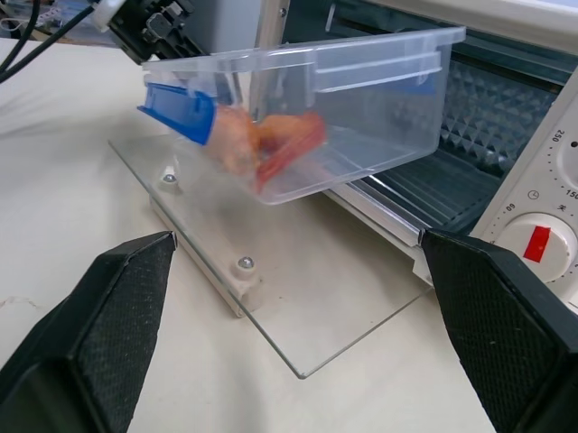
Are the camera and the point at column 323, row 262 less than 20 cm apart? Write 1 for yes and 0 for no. 0
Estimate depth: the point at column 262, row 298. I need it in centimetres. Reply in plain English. Roughly 23.2 cm from the viewpoint.
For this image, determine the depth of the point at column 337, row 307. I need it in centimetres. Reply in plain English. It's roughly 24.0 cm from the lens.
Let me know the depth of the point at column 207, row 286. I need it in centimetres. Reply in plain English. 23.2 cm.
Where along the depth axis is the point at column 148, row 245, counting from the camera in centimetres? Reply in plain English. Looks like 8.3 cm.
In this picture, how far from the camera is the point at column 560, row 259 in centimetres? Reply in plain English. Approximately 19.6 cm.
